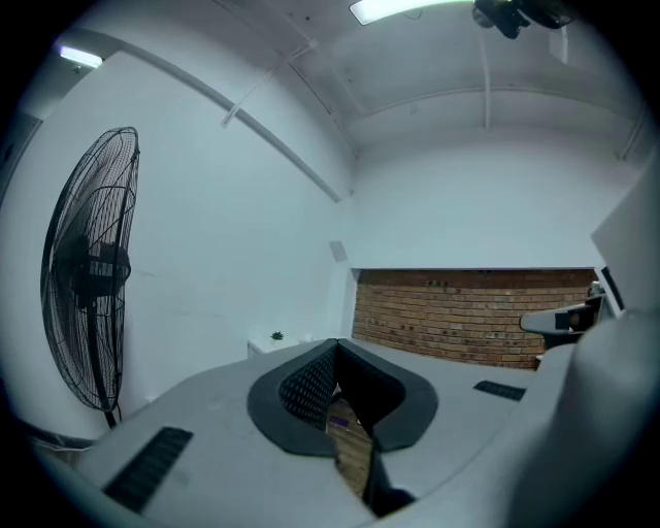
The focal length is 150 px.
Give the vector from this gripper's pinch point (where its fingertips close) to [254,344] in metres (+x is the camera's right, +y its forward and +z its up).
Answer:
(-0.453, 0.664, -0.403)

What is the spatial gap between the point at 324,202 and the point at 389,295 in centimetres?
108.9

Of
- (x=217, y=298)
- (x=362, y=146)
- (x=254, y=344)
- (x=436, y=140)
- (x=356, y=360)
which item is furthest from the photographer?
(x=362, y=146)

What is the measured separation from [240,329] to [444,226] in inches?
65.80

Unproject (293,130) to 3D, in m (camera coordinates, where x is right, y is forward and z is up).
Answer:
(-0.316, 1.004, 1.081)

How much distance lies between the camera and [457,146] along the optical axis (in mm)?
1172

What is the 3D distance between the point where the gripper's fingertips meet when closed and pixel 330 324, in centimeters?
142.8

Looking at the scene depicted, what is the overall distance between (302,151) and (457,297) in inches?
69.19

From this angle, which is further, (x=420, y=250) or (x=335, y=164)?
(x=335, y=164)

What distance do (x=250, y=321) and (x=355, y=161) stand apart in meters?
2.177

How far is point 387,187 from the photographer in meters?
1.527

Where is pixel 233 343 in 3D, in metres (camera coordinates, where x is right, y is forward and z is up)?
(-0.563, 0.743, -0.451)

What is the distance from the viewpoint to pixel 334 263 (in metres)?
1.588

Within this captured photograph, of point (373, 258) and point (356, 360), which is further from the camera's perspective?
point (373, 258)

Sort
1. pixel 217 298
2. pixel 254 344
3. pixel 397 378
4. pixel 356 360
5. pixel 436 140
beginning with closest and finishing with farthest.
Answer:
pixel 397 378 < pixel 356 360 < pixel 217 298 < pixel 254 344 < pixel 436 140

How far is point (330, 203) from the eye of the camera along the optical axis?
60.47 inches

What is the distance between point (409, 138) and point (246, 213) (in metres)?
2.058

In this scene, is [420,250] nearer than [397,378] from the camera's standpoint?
No

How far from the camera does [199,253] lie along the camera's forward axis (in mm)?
624

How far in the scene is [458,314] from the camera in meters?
1.039

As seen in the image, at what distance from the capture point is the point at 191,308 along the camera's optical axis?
1.906ft

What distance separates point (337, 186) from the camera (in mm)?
1532

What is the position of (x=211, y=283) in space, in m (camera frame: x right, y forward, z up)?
(-0.614, 0.675, -0.093)

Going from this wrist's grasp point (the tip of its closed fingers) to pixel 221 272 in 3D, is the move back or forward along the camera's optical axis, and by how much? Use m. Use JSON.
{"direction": "forward", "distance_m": 0.607}

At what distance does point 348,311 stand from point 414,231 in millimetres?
974

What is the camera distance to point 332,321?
1.439 meters

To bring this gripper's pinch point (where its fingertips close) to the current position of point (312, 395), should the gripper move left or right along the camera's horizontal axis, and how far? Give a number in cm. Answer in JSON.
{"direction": "left", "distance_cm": 1.8}
